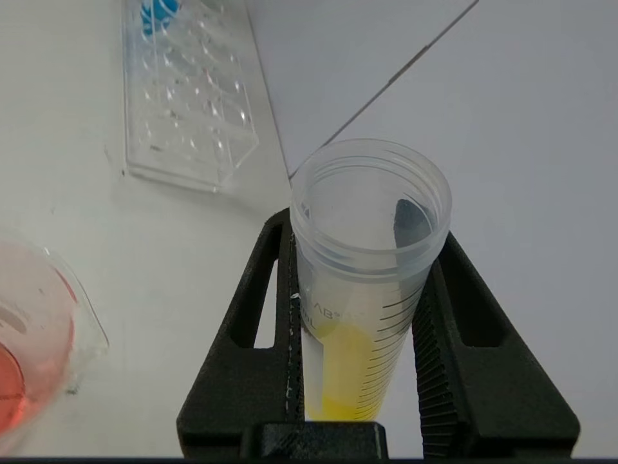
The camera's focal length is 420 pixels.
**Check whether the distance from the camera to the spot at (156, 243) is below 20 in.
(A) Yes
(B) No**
(A)

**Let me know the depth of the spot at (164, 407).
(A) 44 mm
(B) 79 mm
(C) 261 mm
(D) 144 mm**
(C)

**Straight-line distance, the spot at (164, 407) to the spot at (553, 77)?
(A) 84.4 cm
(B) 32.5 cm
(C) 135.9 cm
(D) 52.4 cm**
(B)

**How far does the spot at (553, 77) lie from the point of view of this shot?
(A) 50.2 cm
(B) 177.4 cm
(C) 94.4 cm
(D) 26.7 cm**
(D)

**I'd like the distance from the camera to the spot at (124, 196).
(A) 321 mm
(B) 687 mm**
(A)

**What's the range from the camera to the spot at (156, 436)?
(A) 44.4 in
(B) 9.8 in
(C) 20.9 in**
(B)

